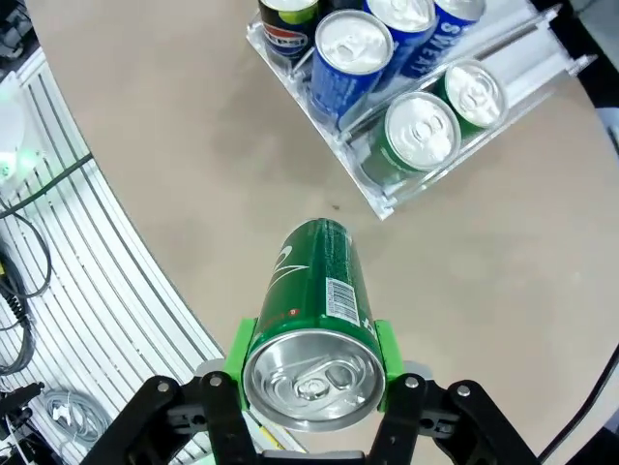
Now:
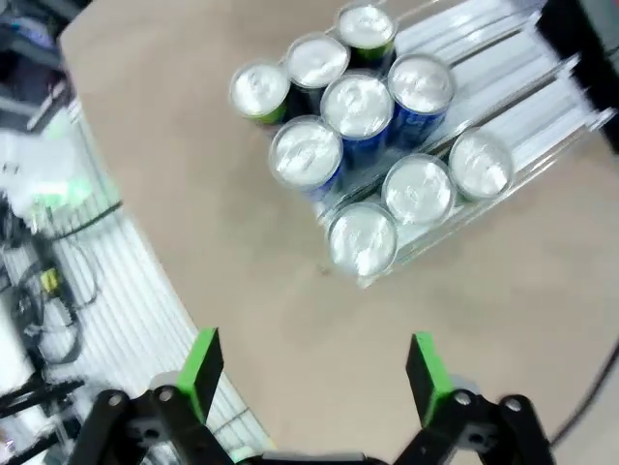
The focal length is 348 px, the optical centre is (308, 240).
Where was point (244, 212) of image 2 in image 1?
[240, 145]
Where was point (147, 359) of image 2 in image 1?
[113, 347]
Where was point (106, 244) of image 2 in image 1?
[61, 215]
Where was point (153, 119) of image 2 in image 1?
[129, 54]
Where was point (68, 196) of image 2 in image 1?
[15, 166]
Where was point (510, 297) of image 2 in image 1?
[519, 225]
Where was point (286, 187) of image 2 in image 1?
[289, 116]
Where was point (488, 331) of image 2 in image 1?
[504, 260]
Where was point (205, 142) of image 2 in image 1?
[193, 74]
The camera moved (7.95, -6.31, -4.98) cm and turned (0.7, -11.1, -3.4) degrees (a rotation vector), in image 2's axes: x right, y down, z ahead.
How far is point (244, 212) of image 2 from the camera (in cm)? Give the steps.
In image 1: (240, 145)
Lens distortion: small
With the camera's turn undone = (240, 145) rotated by (-0.7, 11.1, 3.4) degrees = (314, 149)
Shift in x = 314 - 244 = 70 px
Pixels from centre = 314 - 308 = 6 px
Depth = (focal length · move right - pixels from centre · move ahead) / shift = (348 · 7.95 - 6 · (-4.98)) / 70 = (2766.6 - (-29.88)) / 70 = 2796.48 / 70 = 39.9 cm
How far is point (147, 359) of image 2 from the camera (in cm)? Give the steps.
In image 1: (113, 347)
Lens distortion: too large to triangulate
Depth ≈ 59.1 cm
